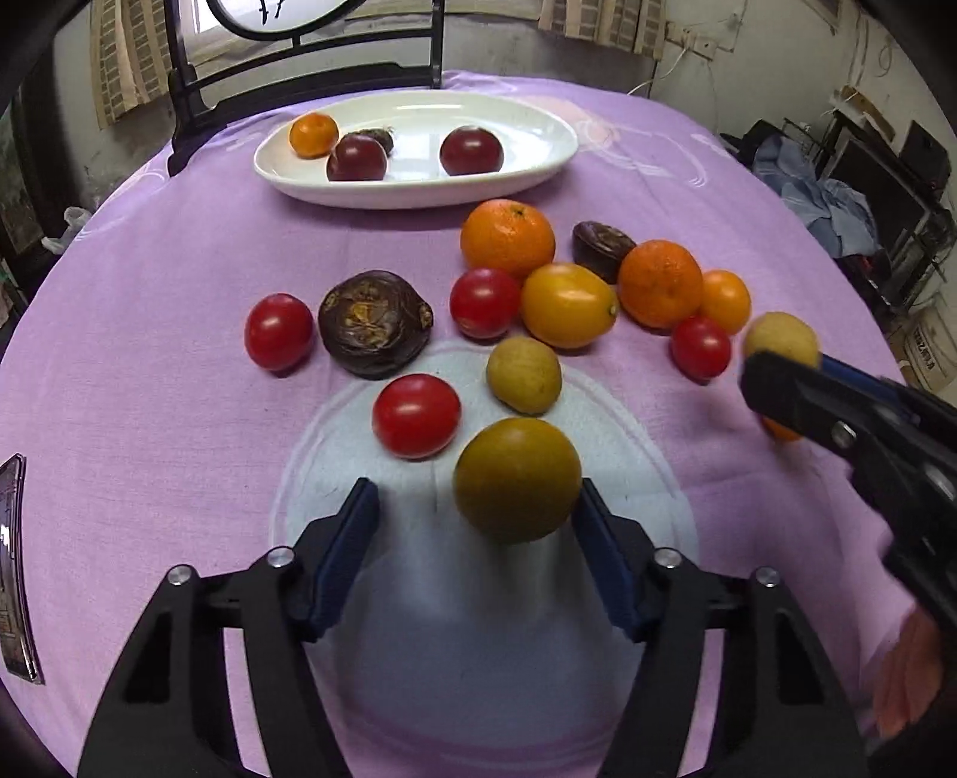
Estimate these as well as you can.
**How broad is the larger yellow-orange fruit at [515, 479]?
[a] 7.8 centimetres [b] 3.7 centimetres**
[b] 3.7 centimetres

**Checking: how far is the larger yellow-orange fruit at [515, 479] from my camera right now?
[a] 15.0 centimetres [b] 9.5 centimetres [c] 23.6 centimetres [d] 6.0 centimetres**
[b] 9.5 centimetres

